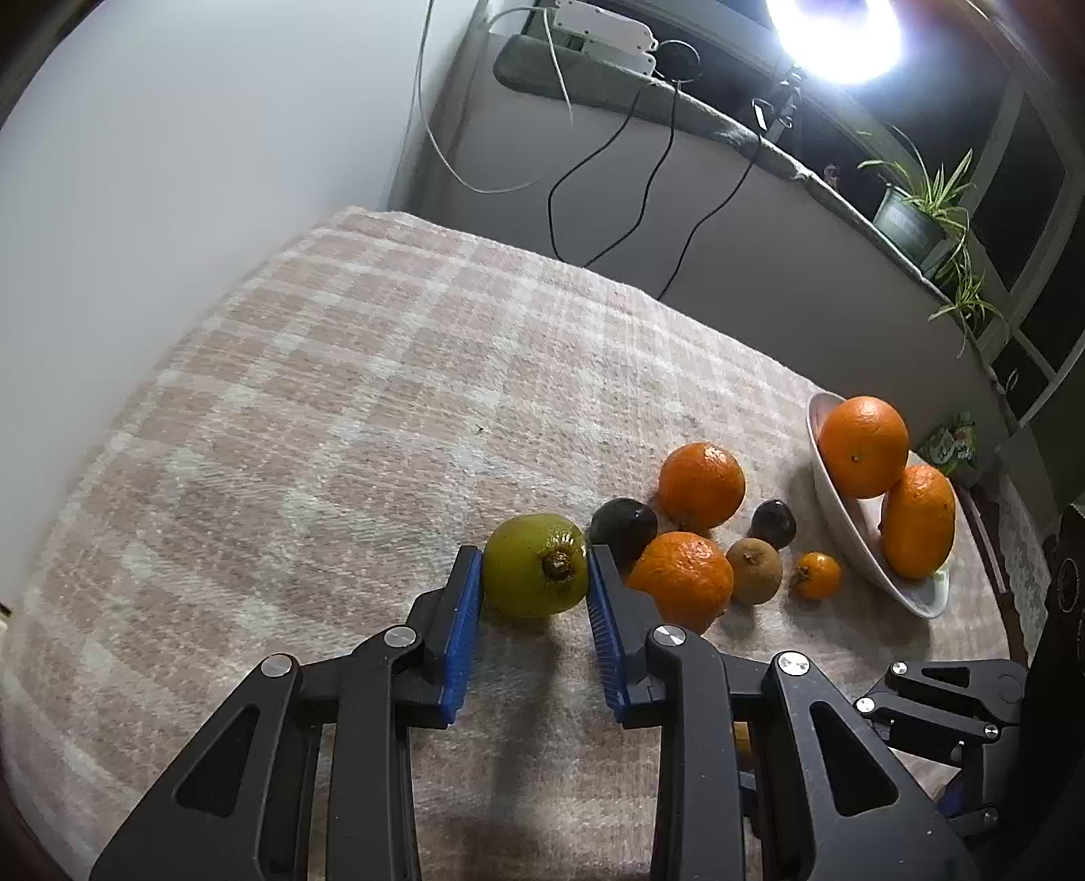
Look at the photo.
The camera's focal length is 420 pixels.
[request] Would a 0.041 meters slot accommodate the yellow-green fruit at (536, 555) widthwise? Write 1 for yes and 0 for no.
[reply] 1
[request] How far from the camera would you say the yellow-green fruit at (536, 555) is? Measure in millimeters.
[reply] 111 millimeters
